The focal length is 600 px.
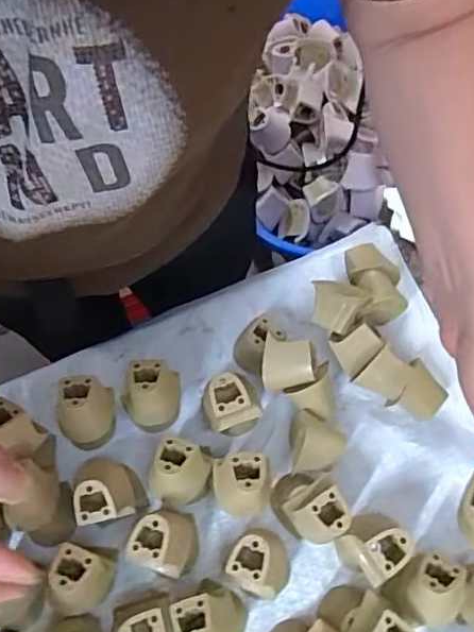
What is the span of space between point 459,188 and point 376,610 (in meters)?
0.300

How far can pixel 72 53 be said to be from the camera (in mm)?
242

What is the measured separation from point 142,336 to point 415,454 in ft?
0.844

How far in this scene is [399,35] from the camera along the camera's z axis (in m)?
0.350

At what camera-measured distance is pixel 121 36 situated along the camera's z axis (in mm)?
237

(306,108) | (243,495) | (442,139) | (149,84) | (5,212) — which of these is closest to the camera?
(149,84)

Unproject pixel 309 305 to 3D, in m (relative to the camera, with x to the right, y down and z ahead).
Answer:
(0.067, -0.010, 0.556)

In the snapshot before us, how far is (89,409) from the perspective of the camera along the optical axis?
1.492 ft

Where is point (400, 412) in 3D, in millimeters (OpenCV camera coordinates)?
(143, 85, 519)

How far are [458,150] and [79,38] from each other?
22.3 centimetres

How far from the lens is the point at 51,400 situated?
0.532m

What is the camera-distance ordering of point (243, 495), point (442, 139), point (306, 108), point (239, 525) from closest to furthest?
point (442, 139) < point (243, 495) < point (239, 525) < point (306, 108)

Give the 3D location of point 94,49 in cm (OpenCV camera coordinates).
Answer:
(-5.5, -10.3, 24.1)

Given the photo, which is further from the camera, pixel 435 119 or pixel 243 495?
pixel 243 495

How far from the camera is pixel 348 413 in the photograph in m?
0.520

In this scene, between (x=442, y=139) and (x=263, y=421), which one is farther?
(x=263, y=421)

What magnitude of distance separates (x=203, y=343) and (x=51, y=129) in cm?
30.0

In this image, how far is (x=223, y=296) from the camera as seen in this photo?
0.555 meters

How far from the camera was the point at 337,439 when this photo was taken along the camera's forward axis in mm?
476

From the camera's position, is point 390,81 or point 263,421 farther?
point 263,421

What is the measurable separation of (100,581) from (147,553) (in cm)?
4.8

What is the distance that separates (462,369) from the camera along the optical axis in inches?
13.68

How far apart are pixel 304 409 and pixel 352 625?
0.163 metres
